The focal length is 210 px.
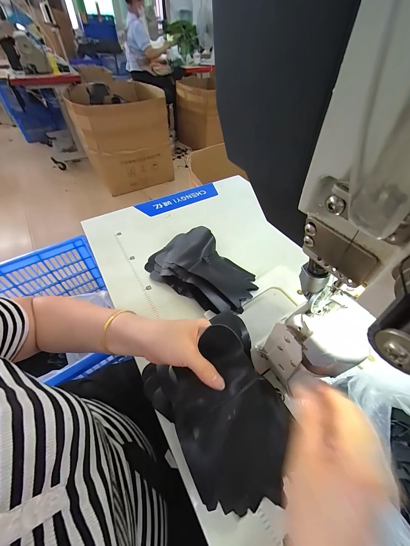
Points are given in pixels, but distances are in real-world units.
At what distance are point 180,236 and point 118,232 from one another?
16.8cm

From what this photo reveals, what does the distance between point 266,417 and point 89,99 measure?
2314 millimetres

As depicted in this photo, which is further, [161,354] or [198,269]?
[198,269]

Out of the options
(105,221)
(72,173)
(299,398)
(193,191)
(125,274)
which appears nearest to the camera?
(299,398)

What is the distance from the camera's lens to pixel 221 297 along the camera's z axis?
0.394 meters

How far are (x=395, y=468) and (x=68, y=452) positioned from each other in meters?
0.349

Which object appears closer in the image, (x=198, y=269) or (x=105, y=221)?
(x=198, y=269)

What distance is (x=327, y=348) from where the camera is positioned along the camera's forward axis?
0.186 m

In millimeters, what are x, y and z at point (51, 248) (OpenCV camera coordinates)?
(-528, -84, 737)

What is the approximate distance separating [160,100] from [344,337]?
7.308ft

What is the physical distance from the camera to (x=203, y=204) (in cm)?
64.2

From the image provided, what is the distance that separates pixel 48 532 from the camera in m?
0.146

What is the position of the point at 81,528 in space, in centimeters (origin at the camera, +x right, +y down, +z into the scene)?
(-9.2, 19.0, 15.9)

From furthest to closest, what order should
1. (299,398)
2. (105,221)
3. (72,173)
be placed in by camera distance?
1. (72,173)
2. (105,221)
3. (299,398)

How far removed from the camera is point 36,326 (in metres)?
0.314

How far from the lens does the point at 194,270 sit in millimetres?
406

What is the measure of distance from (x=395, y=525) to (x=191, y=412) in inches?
8.45

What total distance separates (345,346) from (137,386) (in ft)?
1.282

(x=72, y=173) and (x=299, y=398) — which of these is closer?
(x=299, y=398)

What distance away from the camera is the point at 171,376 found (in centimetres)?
32.5

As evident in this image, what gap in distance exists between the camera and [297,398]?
0.693 feet

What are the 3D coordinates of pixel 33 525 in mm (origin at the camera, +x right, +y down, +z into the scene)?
(-114, 168, 142)

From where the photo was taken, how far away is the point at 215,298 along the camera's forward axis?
391 millimetres
